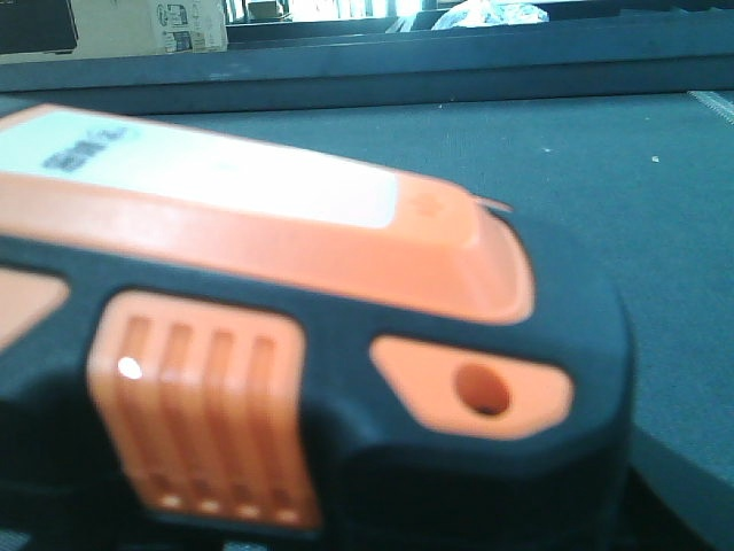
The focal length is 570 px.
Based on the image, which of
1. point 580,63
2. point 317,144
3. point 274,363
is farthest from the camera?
point 580,63

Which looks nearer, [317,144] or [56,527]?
[56,527]

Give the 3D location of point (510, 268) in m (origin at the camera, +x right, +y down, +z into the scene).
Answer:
(0.018, 0.001, 0.074)

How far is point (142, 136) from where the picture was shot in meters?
0.087

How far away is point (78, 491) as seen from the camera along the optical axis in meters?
0.064

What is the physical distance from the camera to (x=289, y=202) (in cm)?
7.5

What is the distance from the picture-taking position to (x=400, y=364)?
6.4 cm

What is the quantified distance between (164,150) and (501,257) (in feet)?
0.164

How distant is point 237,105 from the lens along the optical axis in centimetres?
74.1

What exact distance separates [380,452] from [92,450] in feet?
0.102

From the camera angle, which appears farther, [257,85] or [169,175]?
[257,85]

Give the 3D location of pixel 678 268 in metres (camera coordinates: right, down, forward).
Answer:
(0.196, 0.006, 0.364)

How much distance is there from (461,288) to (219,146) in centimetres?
4.3

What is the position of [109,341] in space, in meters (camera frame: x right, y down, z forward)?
(-0.027, 0.009, 0.060)

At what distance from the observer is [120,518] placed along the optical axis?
68 mm

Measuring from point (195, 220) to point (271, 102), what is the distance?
702 mm

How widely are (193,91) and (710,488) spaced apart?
75.7 cm

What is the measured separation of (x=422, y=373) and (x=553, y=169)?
486mm

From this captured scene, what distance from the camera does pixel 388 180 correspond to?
0.281 ft

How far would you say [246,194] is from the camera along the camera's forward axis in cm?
7.5

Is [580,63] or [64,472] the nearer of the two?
[64,472]

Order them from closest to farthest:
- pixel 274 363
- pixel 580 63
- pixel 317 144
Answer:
pixel 274 363, pixel 317 144, pixel 580 63

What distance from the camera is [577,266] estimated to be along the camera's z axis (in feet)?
0.247
